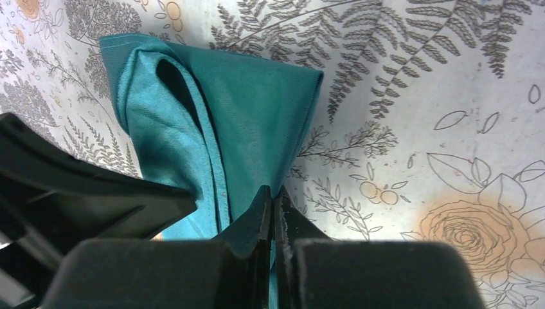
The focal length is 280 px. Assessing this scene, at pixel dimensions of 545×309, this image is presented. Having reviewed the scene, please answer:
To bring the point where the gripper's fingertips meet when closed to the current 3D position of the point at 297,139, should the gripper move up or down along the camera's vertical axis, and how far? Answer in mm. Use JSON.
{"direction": "up", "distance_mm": 27}

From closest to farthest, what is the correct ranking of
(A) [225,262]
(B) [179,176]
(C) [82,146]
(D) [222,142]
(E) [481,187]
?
1. (A) [225,262]
2. (E) [481,187]
3. (D) [222,142]
4. (B) [179,176]
5. (C) [82,146]

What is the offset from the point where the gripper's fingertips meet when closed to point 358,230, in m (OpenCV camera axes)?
(0.047, 0.023, 0.006)

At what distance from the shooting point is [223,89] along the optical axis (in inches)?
6.07

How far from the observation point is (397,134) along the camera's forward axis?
12.5cm

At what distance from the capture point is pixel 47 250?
15.0cm

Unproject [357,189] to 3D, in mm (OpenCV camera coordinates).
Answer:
(43, 17, 146)

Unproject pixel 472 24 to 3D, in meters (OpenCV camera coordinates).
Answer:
(0.069, -0.047, 0.097)

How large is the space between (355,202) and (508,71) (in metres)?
0.085

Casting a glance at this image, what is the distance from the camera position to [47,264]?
15.5 centimetres

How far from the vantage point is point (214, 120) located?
16.9 centimetres

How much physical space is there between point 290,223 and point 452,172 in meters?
0.078

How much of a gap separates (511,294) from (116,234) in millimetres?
218

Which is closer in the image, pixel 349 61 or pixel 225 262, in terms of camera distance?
pixel 225 262

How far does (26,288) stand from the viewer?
146mm

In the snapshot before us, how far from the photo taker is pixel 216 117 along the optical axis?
0.547 feet

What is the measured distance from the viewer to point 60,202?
0.156 metres

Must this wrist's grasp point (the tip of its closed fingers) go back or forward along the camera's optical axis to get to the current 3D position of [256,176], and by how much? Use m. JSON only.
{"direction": "forward", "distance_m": 0.019}

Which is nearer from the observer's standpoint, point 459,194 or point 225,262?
point 225,262

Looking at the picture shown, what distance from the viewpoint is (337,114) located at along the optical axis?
0.135 meters

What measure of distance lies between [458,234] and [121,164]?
0.272 m

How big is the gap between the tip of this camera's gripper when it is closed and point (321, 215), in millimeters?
36

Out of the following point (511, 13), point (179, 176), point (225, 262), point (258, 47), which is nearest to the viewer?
point (225, 262)

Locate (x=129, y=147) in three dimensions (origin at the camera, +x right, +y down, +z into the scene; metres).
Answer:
(-0.129, -0.009, 0.245)

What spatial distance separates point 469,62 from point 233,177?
0.137 meters

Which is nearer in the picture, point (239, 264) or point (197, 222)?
point (239, 264)

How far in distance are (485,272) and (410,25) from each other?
4.59 inches
